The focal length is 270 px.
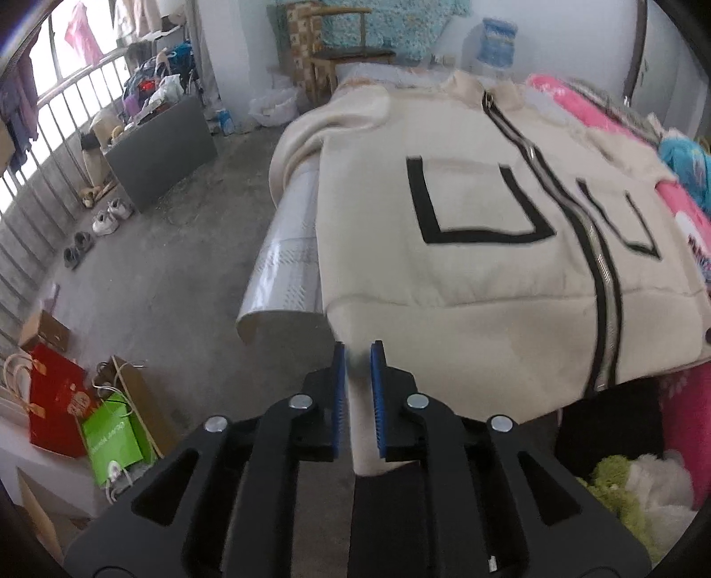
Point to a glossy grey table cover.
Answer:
(284, 266)

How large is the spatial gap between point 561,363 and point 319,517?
63.4 centimetres

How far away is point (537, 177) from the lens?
0.227 meters

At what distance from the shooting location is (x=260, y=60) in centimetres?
122.3

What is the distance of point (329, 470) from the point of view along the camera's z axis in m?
0.532

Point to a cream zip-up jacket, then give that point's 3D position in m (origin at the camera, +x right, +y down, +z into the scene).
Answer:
[480, 275], at (0.078, -0.005, 0.161)

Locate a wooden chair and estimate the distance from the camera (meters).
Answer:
(346, 58), 1.042 meters

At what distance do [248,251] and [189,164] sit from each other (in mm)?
787

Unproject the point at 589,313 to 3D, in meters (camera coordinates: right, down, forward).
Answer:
(0.164, 0.021, 0.141)

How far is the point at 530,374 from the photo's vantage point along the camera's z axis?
131 mm

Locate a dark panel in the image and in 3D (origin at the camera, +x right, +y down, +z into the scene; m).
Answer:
(164, 151), at (-0.932, -0.642, 0.966)

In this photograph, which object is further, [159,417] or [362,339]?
[159,417]

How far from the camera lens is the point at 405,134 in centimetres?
26.2

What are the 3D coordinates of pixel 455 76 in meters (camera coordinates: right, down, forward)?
(0.177, -0.374, 0.365)

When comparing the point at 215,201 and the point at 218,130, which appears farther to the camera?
the point at 218,130

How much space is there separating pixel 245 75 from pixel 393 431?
1.859 m

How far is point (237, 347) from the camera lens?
675 mm

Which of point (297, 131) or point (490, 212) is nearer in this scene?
point (490, 212)

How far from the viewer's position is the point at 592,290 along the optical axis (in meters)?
0.152

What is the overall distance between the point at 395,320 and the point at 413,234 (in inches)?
2.58

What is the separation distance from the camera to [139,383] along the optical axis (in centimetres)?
56.8
